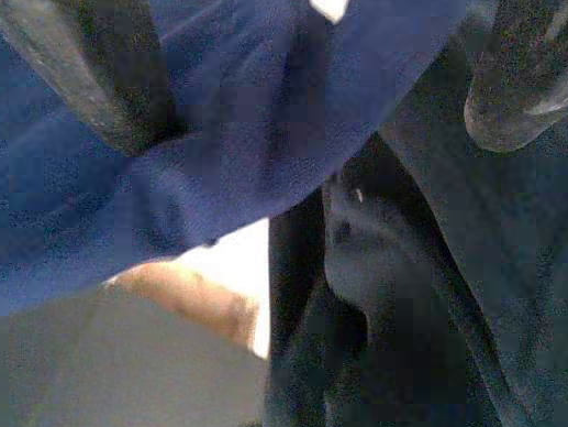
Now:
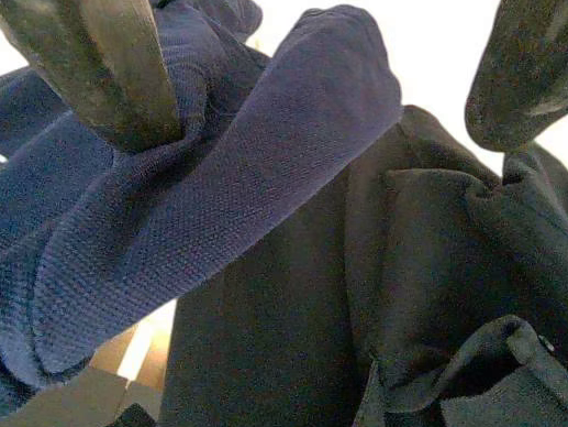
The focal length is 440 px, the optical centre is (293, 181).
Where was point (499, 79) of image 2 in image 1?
on the gripper
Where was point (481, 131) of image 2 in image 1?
on the gripper
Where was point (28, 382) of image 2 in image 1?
on the gripper
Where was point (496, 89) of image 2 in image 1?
on the gripper
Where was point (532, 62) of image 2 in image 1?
on the gripper
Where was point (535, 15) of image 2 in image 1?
on the gripper
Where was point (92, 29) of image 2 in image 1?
on the gripper
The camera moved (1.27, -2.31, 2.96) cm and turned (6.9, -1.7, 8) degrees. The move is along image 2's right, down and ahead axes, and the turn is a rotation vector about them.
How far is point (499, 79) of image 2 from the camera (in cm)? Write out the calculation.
In image 1: it moves with the camera, so can't triangulate
Depth ≈ 8.4 cm
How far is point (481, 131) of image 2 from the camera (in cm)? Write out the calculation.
In image 1: it moves with the camera, so can't triangulate
Depth ≈ 9.6 cm
